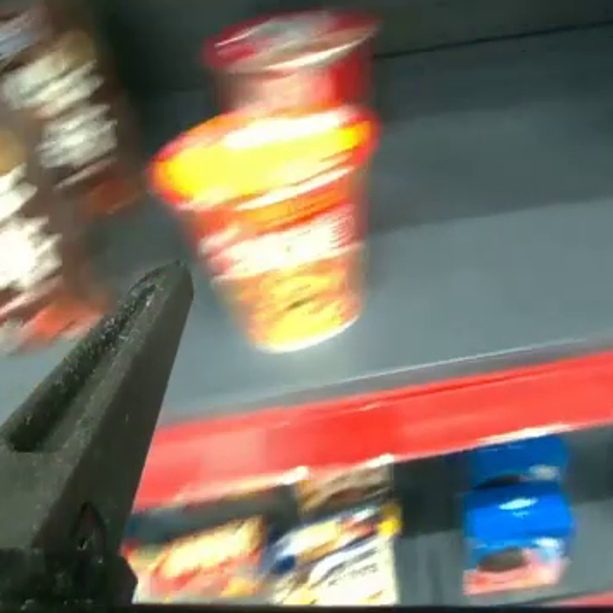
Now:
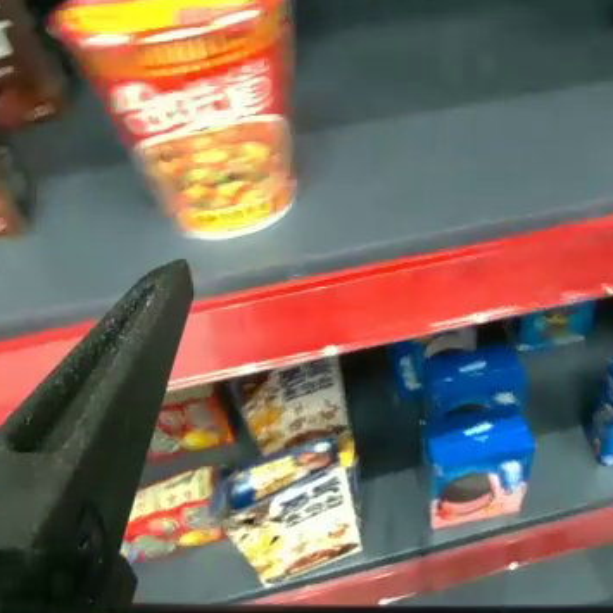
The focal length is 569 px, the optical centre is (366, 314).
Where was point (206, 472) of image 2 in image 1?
[251, 527]
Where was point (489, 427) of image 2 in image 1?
[527, 503]
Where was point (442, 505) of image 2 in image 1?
[478, 574]
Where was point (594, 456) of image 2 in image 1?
out of view
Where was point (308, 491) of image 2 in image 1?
[348, 559]
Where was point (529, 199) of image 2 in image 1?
[576, 322]
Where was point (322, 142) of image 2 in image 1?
[385, 246]
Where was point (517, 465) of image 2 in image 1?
[556, 542]
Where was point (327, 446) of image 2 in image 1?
[368, 514]
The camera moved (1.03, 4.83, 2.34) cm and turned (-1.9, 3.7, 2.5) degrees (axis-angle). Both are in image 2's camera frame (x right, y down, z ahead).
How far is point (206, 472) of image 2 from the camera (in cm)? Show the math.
Match in image 1: (251, 527)
Lens distortion: small
Corrected for the turn = (251, 527) rotated by (1.9, -3.7, -2.5) degrees = (223, 514)
Disparity in y = 514 - 472 = 42 px
Pixels from centre = 514 - 314 = 200 px
Depth = (focal length * move down - pixels from centre * move ahead) / disparity = (569 * 4.83 - 200 * 2.34) / 42 = (2748.27 - 468) / 42 = 2280.27 / 42 = 54.3 cm
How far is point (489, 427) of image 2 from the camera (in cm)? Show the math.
Match in image 1: (527, 503)
Lens distortion: small
Corrected for the turn = (527, 503) rotated by (1.9, -3.7, -2.5) degrees = (494, 473)
Disparity in y = 473 - 427 = 46 px
Pixels from centre = 473 - 314 = 159 px
Depth = (focal length * move down - pixels from centre * move ahead) / disparity = (569 * 4.83 - 159 * 2.34) / 46 = (2748.27 - 372.06) / 46 = 2376.21 / 46 = 51.7 cm
